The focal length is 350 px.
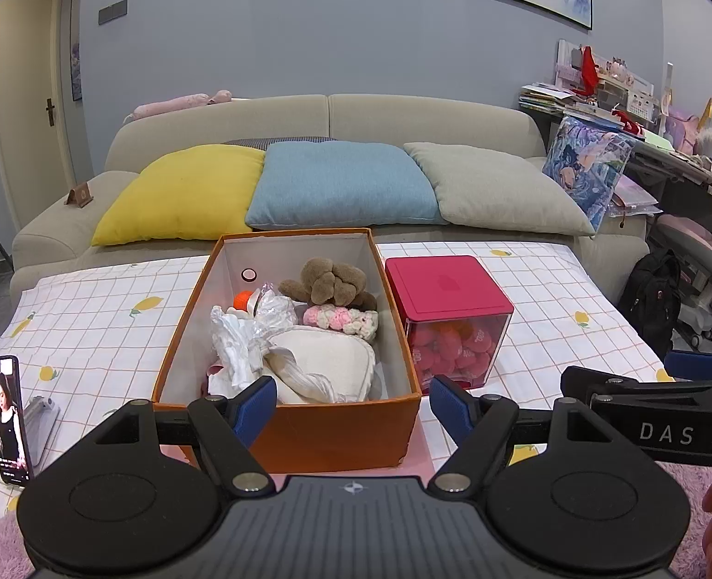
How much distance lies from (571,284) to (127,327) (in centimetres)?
80.6

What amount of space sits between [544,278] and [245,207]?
0.625m

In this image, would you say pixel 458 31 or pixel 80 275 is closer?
pixel 80 275

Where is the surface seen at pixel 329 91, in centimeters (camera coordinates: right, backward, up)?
(-11.3, -131.9, 86.3)

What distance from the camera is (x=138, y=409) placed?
79mm

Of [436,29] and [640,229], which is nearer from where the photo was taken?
[640,229]

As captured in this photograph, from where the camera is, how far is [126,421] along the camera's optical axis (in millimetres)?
76

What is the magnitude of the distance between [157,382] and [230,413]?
0.625 feet

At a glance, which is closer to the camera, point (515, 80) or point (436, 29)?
point (436, 29)

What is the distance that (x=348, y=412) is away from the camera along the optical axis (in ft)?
0.780

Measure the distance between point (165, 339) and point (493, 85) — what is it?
1684 millimetres

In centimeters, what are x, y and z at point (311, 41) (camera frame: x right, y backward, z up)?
(-18.8, -118.1, 105.9)

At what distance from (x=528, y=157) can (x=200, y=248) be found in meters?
1.404

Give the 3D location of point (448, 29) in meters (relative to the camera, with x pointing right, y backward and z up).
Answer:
(0.419, -1.191, 1.182)

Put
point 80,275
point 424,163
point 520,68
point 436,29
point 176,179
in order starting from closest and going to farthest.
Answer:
point 80,275 → point 176,179 → point 424,163 → point 436,29 → point 520,68

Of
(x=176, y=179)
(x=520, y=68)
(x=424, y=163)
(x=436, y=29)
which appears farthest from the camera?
(x=520, y=68)

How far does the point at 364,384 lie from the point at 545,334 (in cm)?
31.8

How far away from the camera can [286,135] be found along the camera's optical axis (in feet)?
3.980

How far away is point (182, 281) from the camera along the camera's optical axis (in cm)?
56.3

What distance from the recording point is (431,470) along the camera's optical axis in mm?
302

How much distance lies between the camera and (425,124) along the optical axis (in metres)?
1.267

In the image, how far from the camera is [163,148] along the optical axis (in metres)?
1.151

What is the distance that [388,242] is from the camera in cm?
74.3
